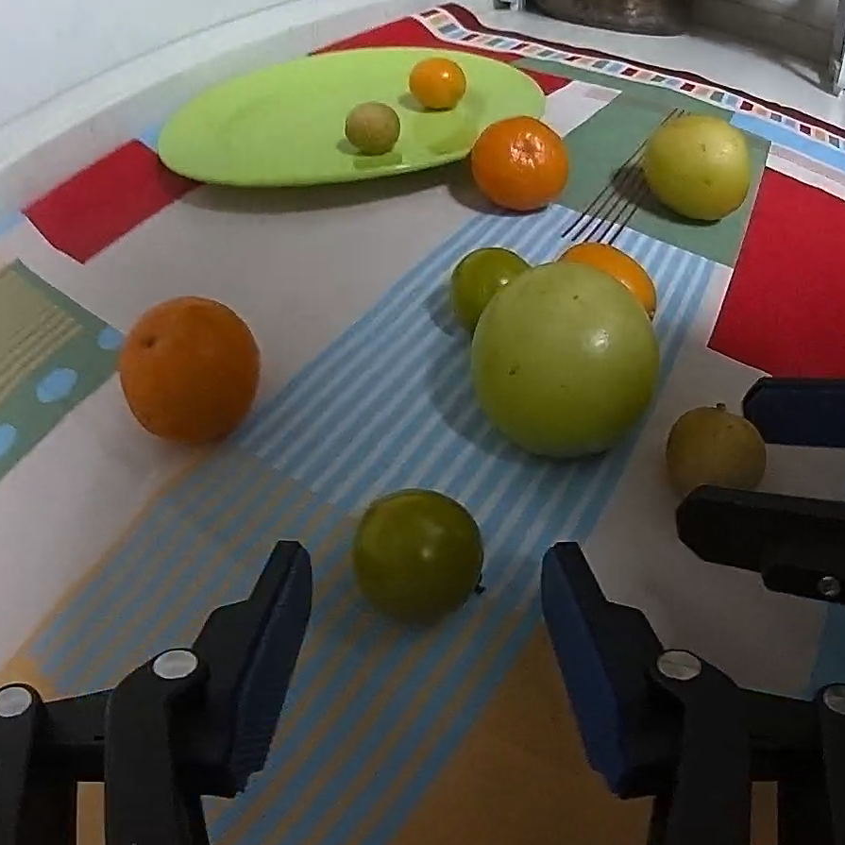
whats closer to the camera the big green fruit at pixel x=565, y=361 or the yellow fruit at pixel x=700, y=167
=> The big green fruit
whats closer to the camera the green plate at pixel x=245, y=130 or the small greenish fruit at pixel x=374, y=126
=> The small greenish fruit
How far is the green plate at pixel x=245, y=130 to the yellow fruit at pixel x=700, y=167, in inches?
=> 9.6 in
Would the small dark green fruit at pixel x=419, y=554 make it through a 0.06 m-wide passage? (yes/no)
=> Yes
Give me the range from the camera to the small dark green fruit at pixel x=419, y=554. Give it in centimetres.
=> 11.0 cm
